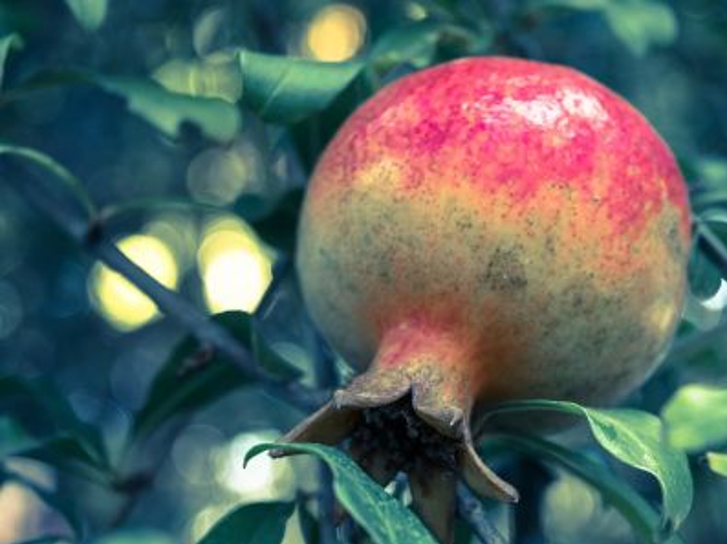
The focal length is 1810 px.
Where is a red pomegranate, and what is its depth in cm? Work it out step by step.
Location: (486, 262)
Edges: (361, 464), (596, 83)
Apparent size = sqrt((596 - 361)^2 + (464 - 83)^2) = 448 px
Actual size: about 9.7 cm
Depth = focal length * actual size / apparent size = 1810 * 9.7 / 448 = 39.2 cm
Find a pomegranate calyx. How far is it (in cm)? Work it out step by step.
Location: (405, 442)
Edges: (332, 400), (517, 500)
Apparent size = sqrt((517 - 332)^2 + (500 - 400)^2) = 210 px
Actual size: about 4.6 cm
Depth = focal length * actual size / apparent size = 1810 * 4.6 / 210 = 39.6 cm
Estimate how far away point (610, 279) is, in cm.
38.8
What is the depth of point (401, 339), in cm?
39.8
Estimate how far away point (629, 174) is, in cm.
39.4
